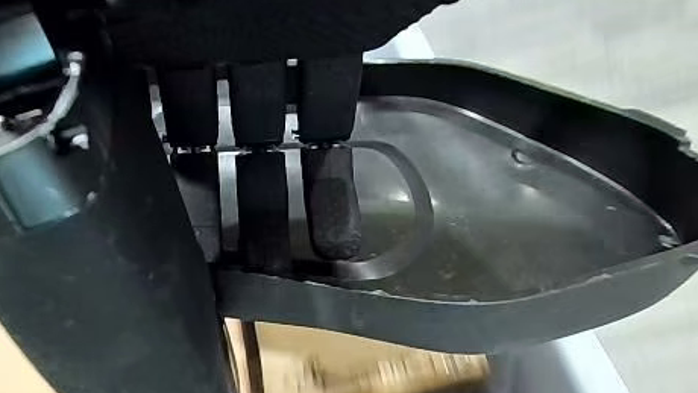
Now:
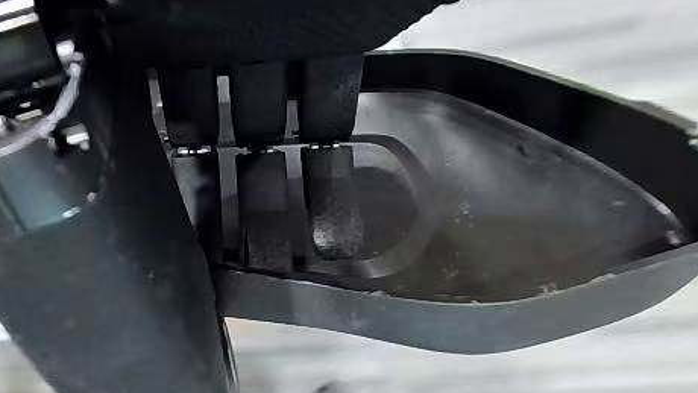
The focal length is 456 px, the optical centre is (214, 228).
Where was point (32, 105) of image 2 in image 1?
on the gripper
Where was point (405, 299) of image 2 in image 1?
on the gripper
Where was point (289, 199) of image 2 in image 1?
moved
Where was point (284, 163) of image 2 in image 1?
moved
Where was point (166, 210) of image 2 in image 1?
on the gripper
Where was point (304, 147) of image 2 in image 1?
moved
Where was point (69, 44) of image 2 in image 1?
moved
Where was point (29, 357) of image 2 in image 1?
on the gripper
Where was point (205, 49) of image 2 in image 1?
on the gripper
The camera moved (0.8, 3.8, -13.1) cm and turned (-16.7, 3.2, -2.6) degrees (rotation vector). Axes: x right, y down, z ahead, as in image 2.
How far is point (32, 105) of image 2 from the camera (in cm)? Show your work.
Match in image 1: it moves with the camera, so can't triangulate
Depth by eye ≈ 5.6 cm
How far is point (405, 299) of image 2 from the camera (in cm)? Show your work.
Match in image 1: it moves with the camera, so can't triangulate
Depth by eye ≈ 9.0 cm
